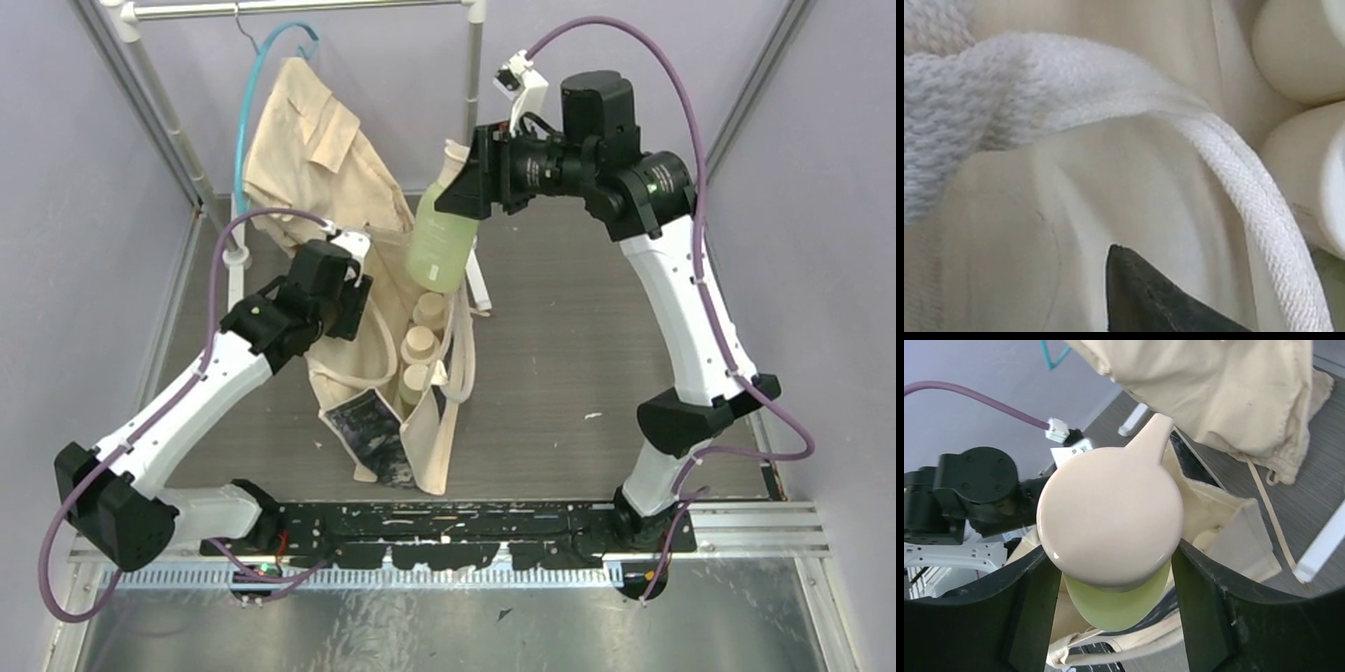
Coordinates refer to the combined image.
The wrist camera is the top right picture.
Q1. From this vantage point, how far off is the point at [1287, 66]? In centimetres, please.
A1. 27.8 centimetres

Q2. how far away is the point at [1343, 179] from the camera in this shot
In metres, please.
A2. 0.219 metres

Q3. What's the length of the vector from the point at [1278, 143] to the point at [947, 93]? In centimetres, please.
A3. 22.0 centimetres

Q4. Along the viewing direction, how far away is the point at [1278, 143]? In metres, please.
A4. 0.279 metres

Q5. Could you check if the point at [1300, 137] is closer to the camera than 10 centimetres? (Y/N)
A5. N

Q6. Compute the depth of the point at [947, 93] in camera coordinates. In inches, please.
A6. 3.1 inches

